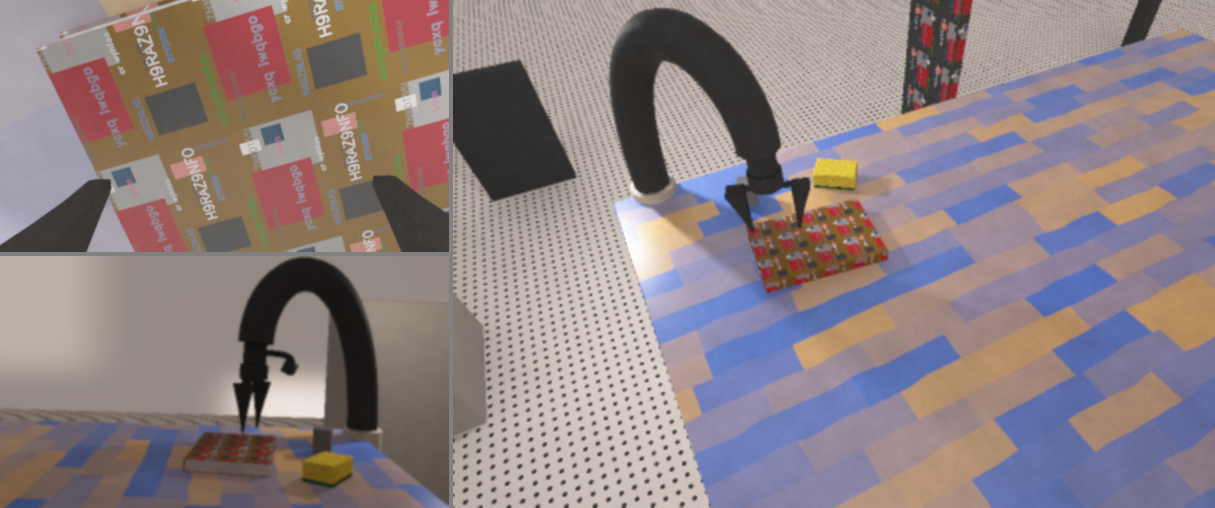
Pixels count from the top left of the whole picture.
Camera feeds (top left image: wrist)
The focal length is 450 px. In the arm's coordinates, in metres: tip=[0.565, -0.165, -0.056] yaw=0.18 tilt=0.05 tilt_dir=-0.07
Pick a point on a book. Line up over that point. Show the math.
Book: at (277, 122)
Where the gripper would land: (237, 152)
Error right in the picture ≈ 0.013 m
Error up in the picture ≈ 0.010 m
Picture right, in the arm's axes = (cos(yaw), sin(yaw)) = (cos(0.18), sin(0.18)) = (0.984, 0.179)
Picture up, in the arm's axes = (-sin(yaw), cos(yaw)) = (-0.179, 0.984)
Move = error right × picture right + error up × picture up = 0.013 × (0.984, 0.179) + 0.010 × (-0.179, 0.984) = (0.011, 0.012) m
New position = tip + move = (0.565, -0.165) + (0.011, 0.012) = (0.576, -0.153) m
Distance to move = √(0.011² + 0.012²) = 0.016 m
Already lined up (within 0.02 m)? 0.016 < 0.02, so yes
